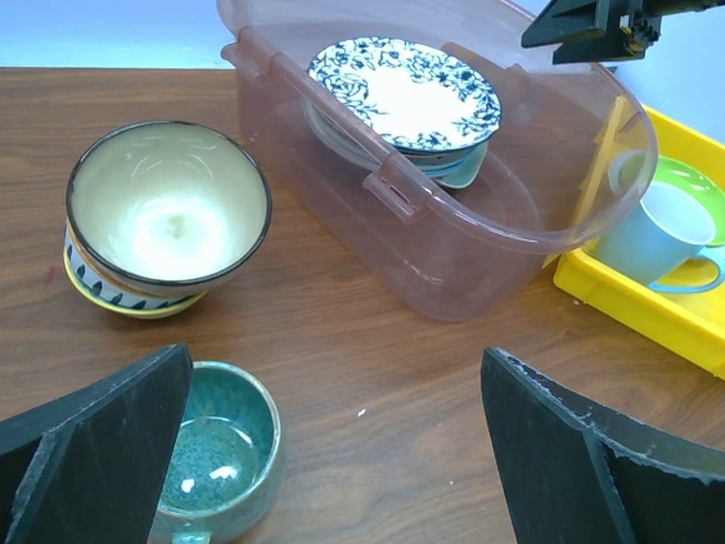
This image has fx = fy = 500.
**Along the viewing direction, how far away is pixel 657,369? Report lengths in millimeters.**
Maybe 510 millimeters.

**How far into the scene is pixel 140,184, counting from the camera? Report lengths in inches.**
Somewhere near 14.1 inches.

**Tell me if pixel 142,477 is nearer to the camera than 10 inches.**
yes

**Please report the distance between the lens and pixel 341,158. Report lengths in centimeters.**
I'd estimate 40.5 centimeters.

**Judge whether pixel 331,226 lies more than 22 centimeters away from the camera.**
yes

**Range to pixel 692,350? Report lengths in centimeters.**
I'd say 50.7 centimeters.

